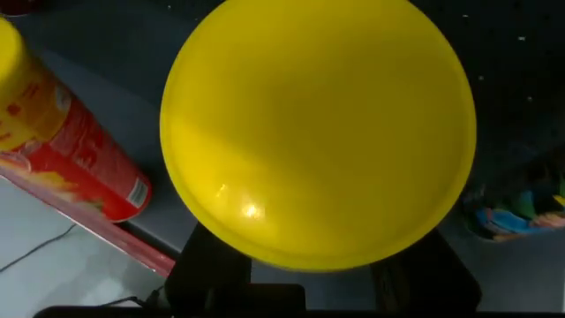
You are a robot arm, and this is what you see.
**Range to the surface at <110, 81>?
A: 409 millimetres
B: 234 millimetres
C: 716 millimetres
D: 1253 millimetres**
A

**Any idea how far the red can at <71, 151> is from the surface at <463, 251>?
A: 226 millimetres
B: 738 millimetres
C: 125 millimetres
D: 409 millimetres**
D

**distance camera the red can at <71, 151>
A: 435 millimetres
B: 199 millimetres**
B

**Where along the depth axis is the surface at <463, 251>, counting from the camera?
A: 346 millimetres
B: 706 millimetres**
A

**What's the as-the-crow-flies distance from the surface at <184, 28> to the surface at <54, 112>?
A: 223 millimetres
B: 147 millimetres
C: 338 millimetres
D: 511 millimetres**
C

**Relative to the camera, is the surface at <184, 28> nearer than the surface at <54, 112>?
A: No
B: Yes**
A

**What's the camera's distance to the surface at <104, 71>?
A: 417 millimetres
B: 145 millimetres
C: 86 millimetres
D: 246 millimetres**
A

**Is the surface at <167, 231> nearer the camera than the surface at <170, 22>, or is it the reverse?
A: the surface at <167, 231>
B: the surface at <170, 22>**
A

